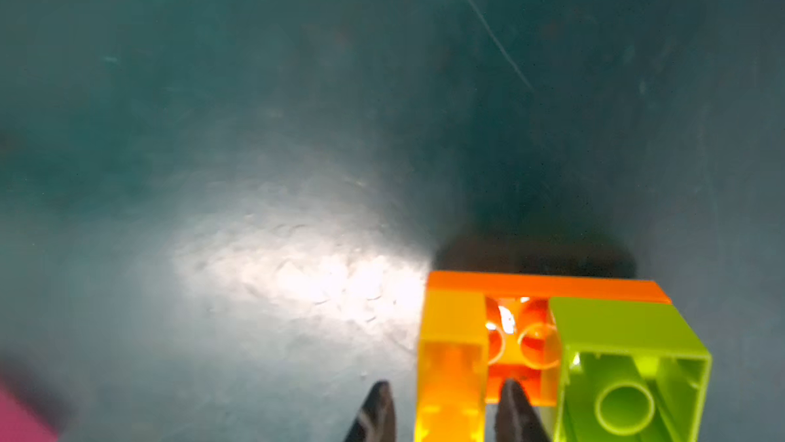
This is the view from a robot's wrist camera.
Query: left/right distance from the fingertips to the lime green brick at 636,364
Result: Best guess: 4.6 centimeters to the right.
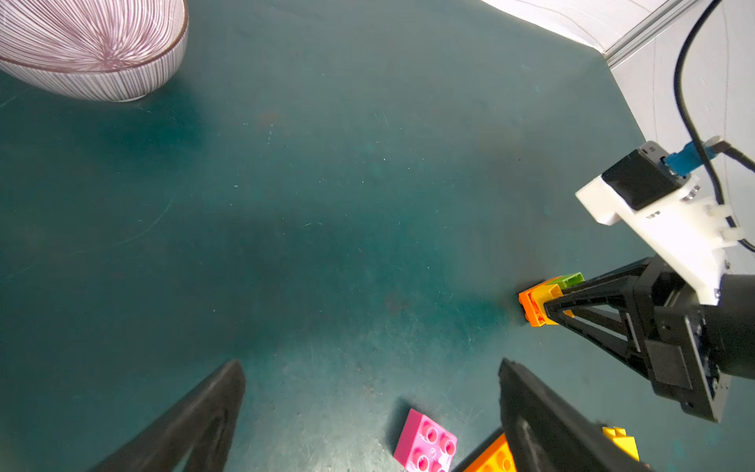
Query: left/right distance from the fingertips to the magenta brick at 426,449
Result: Best guess: 3.5 centimeters to the right.
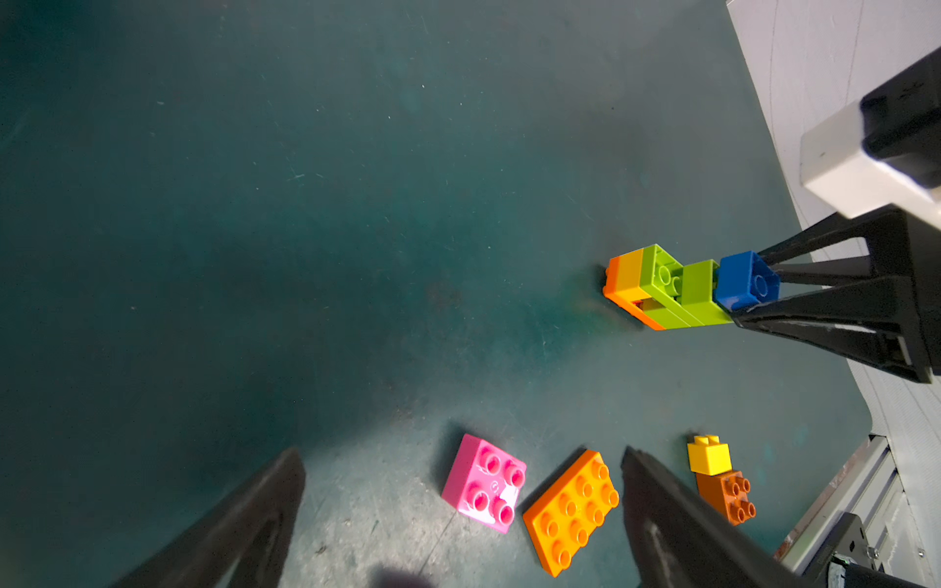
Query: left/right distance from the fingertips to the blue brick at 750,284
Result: Best guess: 16.8 centimeters to the right.
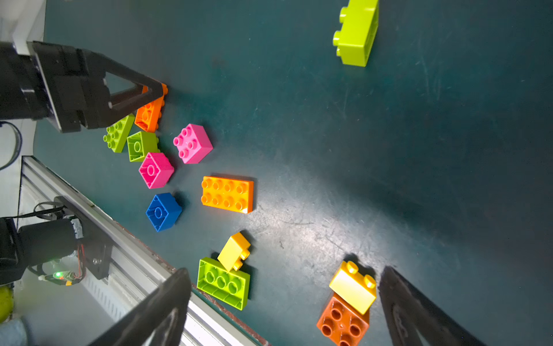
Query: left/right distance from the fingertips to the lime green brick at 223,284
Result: Best guess: 6.8 centimeters to the left.
